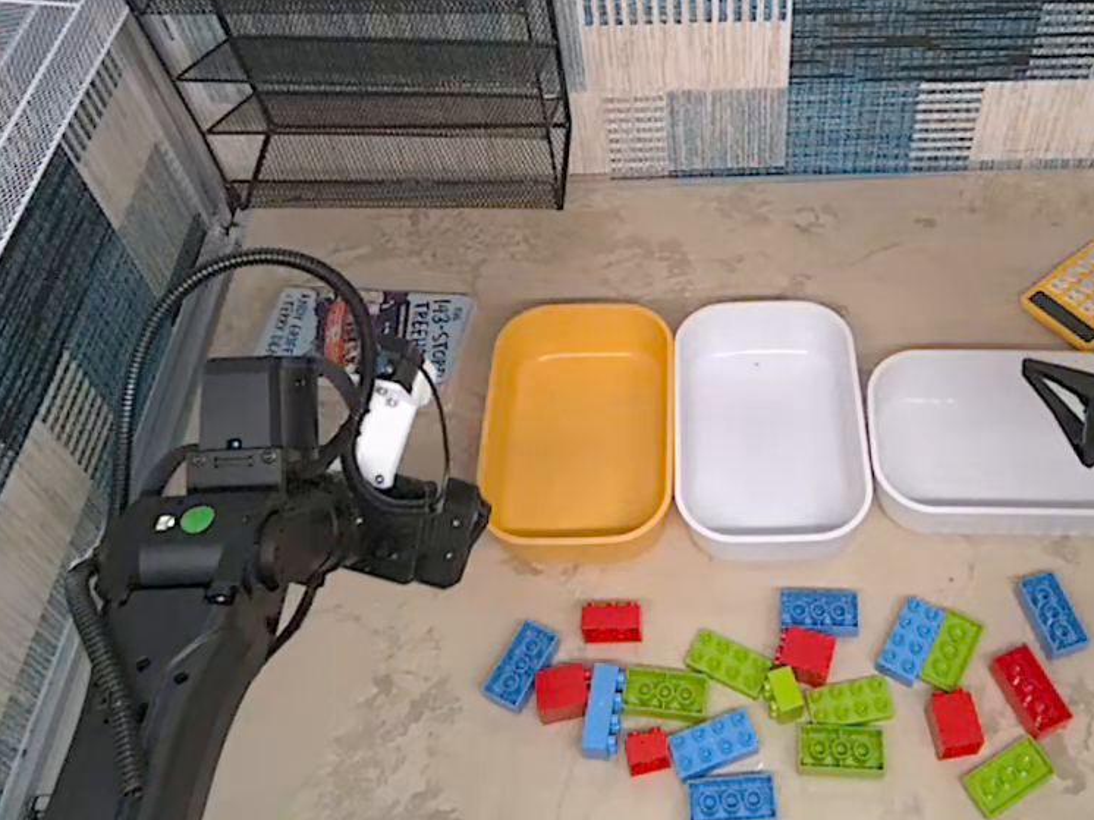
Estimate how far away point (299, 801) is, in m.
0.830
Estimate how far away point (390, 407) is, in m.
0.712
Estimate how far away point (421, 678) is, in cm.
88.4
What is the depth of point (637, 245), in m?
1.184
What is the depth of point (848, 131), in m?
1.238
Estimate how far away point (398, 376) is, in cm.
69.8
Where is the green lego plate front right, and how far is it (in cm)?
(1012, 775), 83.0 cm
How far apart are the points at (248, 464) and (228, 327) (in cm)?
58.8
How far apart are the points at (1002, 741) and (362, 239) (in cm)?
79.6
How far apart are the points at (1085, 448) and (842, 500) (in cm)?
30.9
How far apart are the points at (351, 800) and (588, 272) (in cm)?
53.7
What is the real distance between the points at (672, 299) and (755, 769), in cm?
46.6
